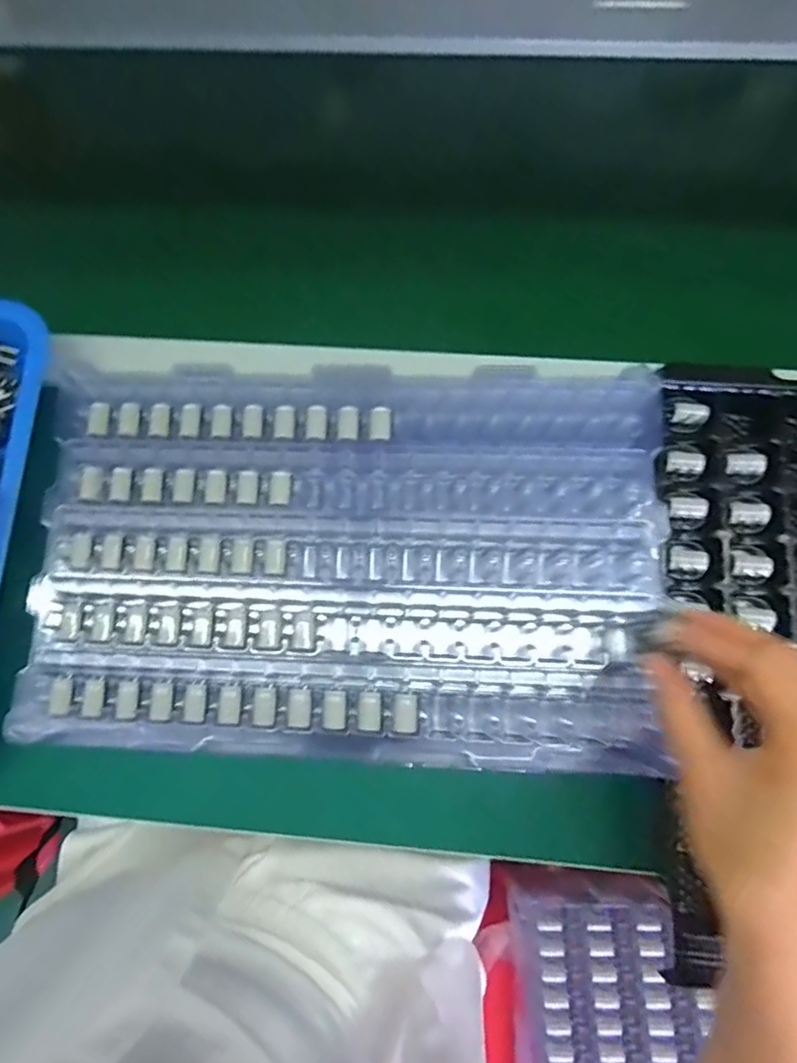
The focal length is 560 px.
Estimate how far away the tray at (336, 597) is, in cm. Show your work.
Opposite edges: (44, 548), (666, 577)
Physical span: about 37.1 cm
Span in the image = sqrt((666 - 44)^2 + (577 - 548)^2) = 623 px
Distance = focal length * physical span / span in the image = 560 * 37.1 / 623 = 33.3 cm
